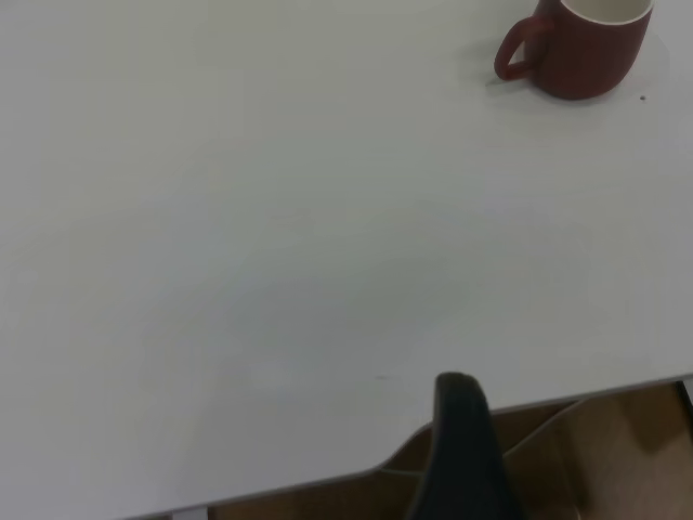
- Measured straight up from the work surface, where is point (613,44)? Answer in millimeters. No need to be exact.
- 72 millimeters
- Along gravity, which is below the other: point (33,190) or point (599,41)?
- point (33,190)
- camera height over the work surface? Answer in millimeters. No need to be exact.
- 463 millimeters
